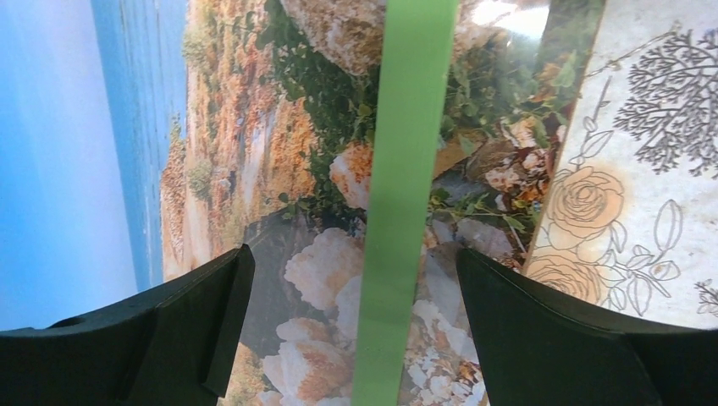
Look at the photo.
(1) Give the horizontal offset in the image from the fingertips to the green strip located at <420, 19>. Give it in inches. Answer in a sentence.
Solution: To be in line with the green strip, the fingertips should slide 0.9 inches to the right.
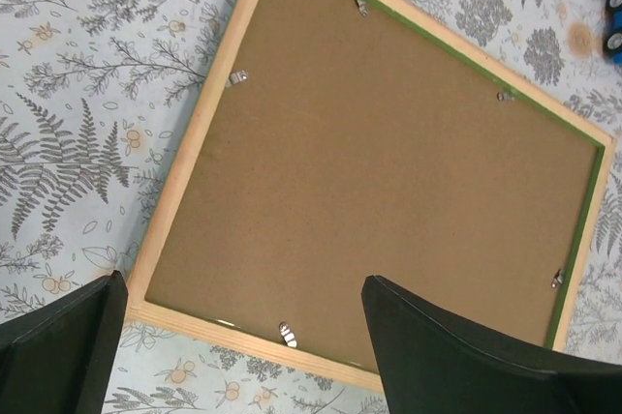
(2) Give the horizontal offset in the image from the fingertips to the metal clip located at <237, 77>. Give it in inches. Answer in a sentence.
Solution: To be in line with the metal clip located at <237, 77>, the fingertips should slide 0.3 inches to the left.
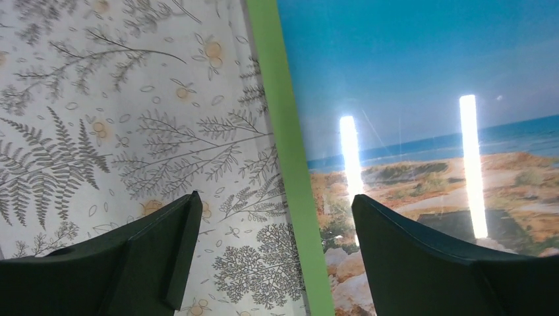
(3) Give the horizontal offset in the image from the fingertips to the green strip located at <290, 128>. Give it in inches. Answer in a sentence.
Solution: To be in line with the green strip, the fingertips should slide 0.4 inches to the right.
